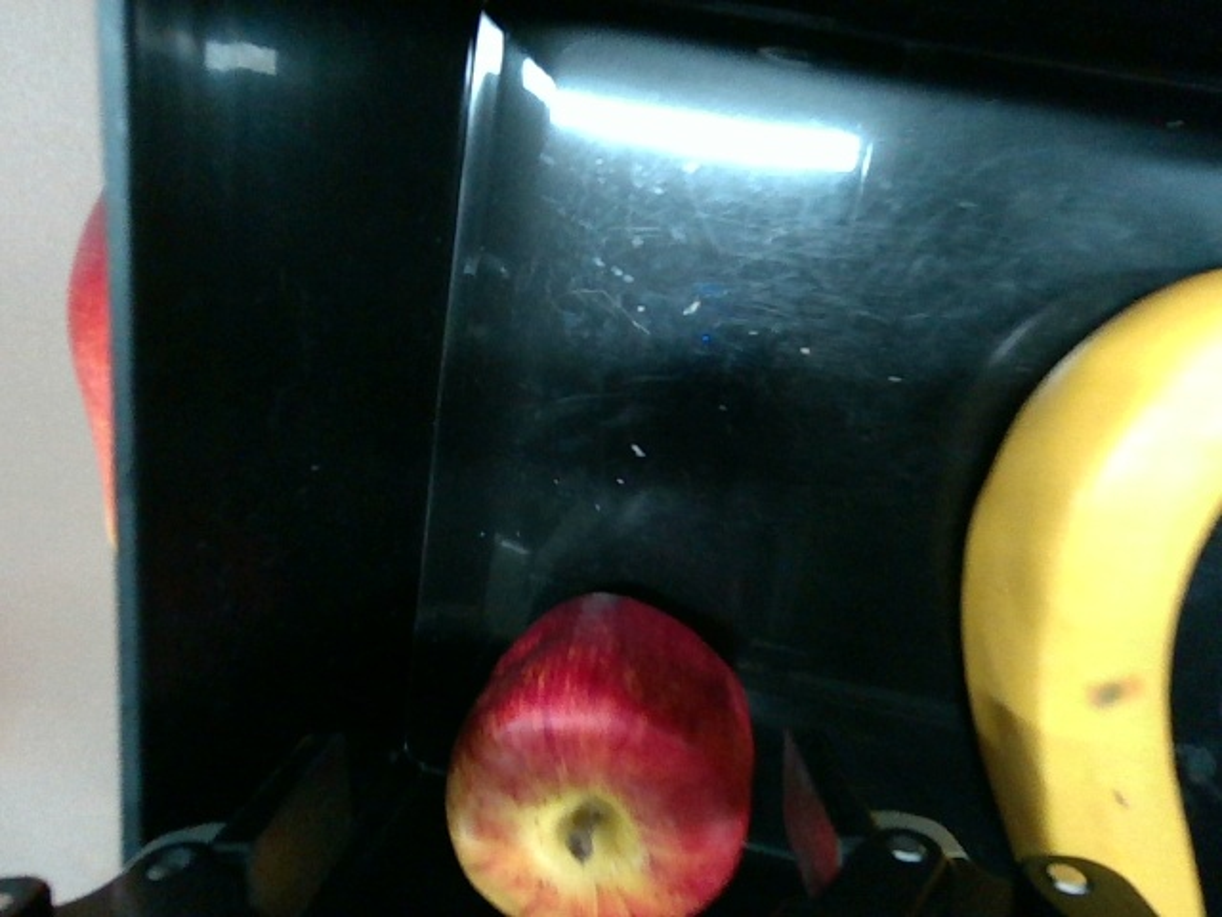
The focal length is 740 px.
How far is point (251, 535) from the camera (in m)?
0.131
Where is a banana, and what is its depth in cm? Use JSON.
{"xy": [1100, 497], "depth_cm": 14.9}
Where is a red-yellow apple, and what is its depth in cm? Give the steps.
Location: (604, 759)
Edge pixels: (453, 755), (753, 755)
Span in the image = 753 - 453 = 300 px
True span ≈ 6.6 cm
Depth = focal length × true span / span in the image = 740 × 6.6 / 300 = 16.3 cm
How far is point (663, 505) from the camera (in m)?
0.197
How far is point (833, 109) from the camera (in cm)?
16.7
